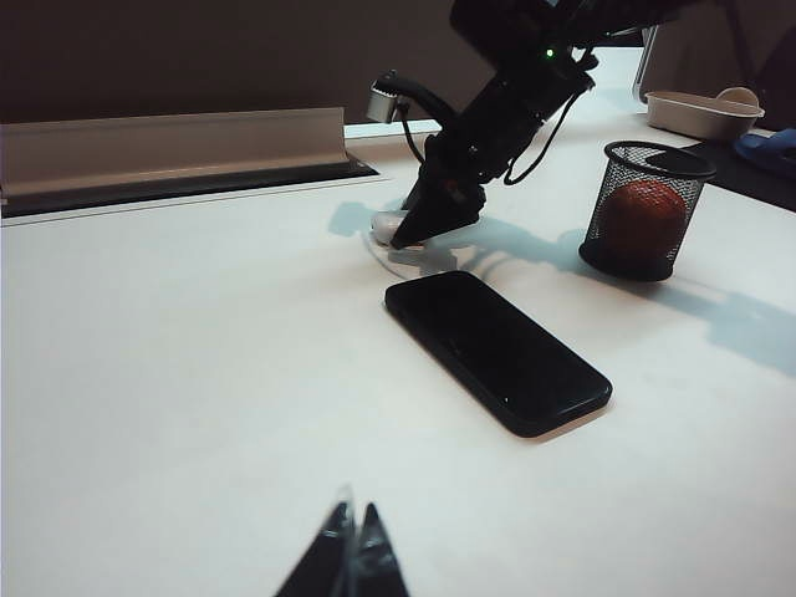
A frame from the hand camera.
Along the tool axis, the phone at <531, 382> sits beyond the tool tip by 21 cm.
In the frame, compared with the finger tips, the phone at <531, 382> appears higher.
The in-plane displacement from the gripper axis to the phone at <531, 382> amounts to 8 cm to the right and 13 cm down.
